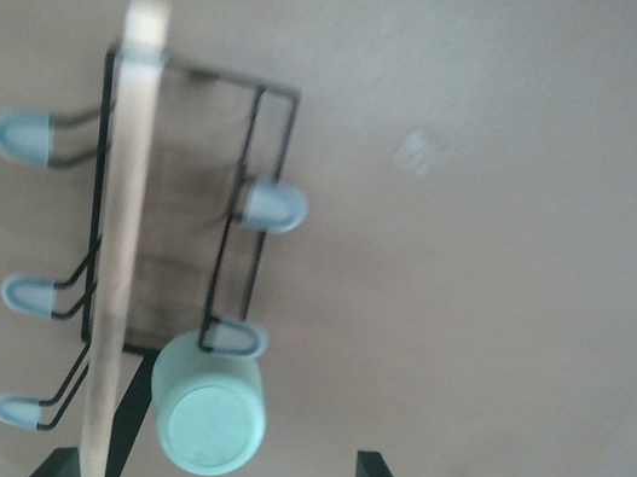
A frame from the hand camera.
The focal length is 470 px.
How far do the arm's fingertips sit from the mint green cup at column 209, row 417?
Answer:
56 millimeters
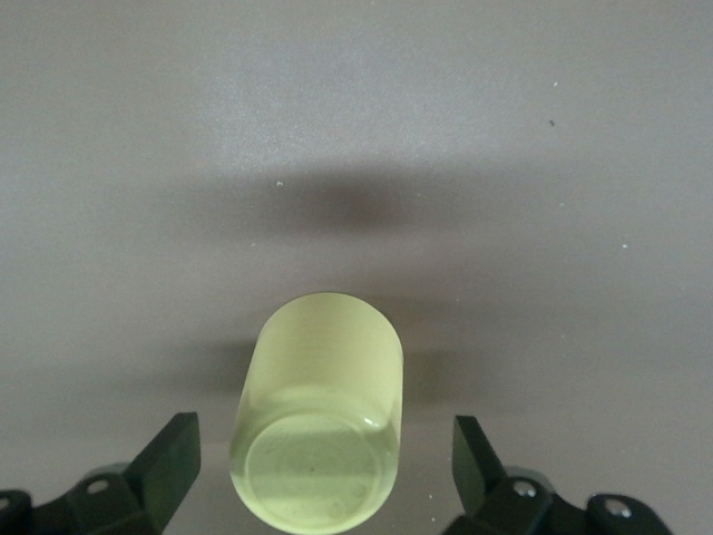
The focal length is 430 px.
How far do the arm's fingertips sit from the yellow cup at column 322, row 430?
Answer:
31 millimeters
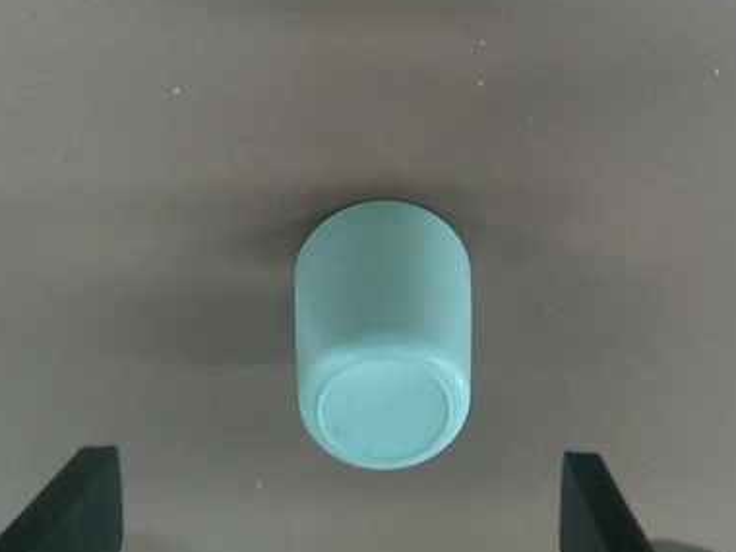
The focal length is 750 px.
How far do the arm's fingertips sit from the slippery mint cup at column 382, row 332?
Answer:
76 millimeters
